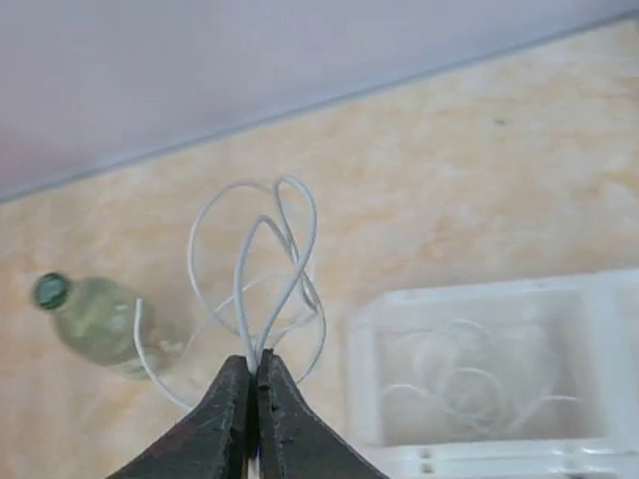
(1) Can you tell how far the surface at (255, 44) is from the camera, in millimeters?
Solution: 563 millimeters
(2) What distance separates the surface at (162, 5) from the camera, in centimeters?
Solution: 50.7 centimeters
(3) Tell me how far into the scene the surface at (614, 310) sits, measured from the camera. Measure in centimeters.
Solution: 42.3 centimeters
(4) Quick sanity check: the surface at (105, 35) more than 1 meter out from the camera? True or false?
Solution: False
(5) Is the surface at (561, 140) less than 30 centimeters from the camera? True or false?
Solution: False
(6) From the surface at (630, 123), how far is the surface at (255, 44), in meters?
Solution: 0.337 meters
